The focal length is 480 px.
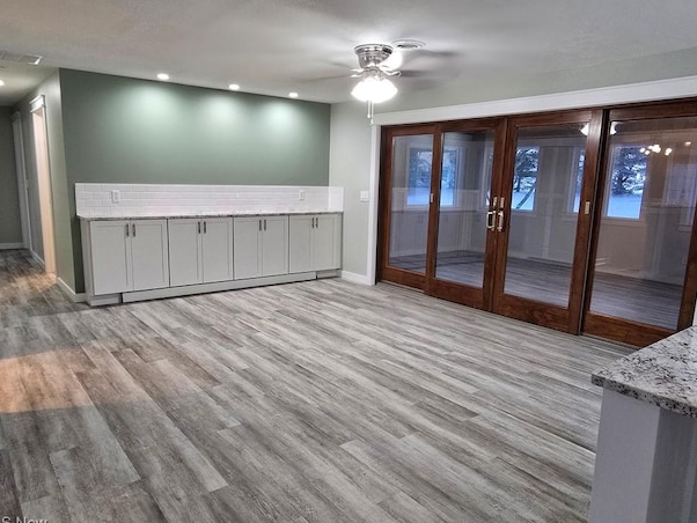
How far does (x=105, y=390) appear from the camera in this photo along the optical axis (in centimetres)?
315

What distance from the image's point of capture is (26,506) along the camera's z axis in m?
2.04

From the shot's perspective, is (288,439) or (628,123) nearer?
(288,439)

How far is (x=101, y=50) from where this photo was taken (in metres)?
4.10

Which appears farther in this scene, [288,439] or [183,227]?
[183,227]

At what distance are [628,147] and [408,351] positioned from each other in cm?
254

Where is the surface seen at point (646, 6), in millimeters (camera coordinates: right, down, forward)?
(1704, -1460, 2778)

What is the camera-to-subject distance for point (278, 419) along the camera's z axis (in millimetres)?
2838

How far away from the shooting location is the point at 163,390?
317cm

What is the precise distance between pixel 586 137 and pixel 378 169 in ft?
8.63

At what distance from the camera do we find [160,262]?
5.30 m

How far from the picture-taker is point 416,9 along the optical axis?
2904 millimetres

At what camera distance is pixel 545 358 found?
12.9ft

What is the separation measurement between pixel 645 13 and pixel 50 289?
626cm

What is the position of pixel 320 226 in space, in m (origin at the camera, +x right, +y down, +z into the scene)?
(-0.39, -0.48, 6.62)

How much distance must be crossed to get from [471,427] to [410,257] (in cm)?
355

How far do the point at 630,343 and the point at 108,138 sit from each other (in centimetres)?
555

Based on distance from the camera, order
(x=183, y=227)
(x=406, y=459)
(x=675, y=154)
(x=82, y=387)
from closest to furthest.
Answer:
(x=406, y=459), (x=82, y=387), (x=675, y=154), (x=183, y=227)

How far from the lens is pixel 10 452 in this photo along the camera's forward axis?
2.41m

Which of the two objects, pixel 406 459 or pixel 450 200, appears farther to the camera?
pixel 450 200

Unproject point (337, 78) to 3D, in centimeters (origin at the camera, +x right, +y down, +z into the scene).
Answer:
(-12, -191, 505)

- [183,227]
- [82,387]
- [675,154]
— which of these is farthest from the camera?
[183,227]

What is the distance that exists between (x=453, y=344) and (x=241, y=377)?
185 cm
